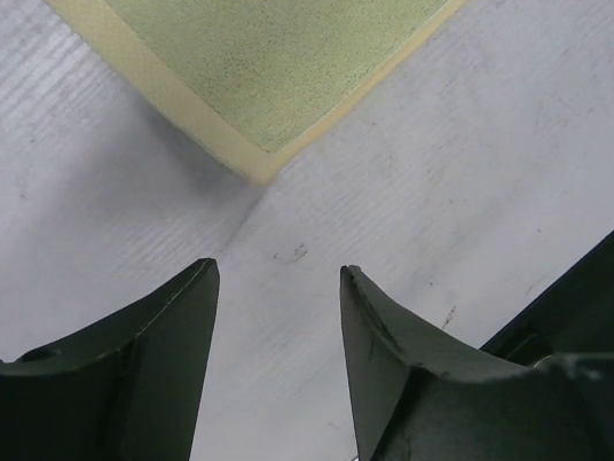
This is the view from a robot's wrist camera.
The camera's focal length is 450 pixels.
So how far away from us is the spot at (x=410, y=438) in this picture? I need it in centimetres.

6.5 centimeters.

Checking: how far is the spot at (x=567, y=243) from my camera right now? I need it in centimetres.

27.3 centimeters.

What's the distance from my viewpoint to the spot at (x=13, y=248)? I need it in centimetres.

17.8 centimeters.

I want to know how far the spot at (x=135, y=422) is from the camera. I need it in centimetres.

7.7 centimeters.

Tell me the distance from the viewpoint to the spot at (x=327, y=171). I need it in centimetres.

20.8 centimeters.

